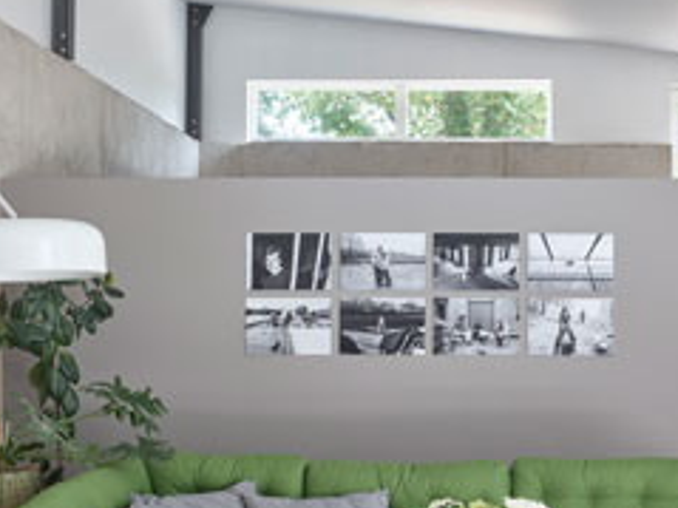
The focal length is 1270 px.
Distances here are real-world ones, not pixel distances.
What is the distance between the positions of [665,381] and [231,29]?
5.81m

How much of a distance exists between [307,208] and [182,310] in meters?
0.93

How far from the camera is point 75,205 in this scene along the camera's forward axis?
7.33 metres

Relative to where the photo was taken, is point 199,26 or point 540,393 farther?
point 199,26

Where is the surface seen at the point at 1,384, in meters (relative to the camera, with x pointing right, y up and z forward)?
(-1.97, -0.76, 7.34)

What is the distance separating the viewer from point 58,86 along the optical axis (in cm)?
802

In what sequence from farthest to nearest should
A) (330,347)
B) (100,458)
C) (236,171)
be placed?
(236,171) > (330,347) > (100,458)

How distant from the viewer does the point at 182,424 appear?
7.28 meters

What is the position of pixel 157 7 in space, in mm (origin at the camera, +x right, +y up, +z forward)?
(-1475, 1989, 10516)

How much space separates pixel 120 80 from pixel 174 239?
103 inches

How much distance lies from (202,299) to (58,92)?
5.66 ft

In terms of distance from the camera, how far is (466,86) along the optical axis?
11.4 meters

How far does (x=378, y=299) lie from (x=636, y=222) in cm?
153

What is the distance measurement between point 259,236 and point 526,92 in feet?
15.6

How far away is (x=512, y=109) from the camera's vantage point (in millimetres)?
11402

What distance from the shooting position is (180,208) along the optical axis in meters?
7.40

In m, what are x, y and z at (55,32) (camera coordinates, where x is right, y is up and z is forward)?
(-1.84, 1.42, 8.38)

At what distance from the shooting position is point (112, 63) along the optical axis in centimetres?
942

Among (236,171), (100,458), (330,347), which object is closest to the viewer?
(100,458)

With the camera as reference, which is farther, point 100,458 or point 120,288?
point 120,288

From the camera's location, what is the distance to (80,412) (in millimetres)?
7200

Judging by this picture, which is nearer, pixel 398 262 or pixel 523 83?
pixel 398 262

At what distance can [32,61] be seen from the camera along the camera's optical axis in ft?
25.0
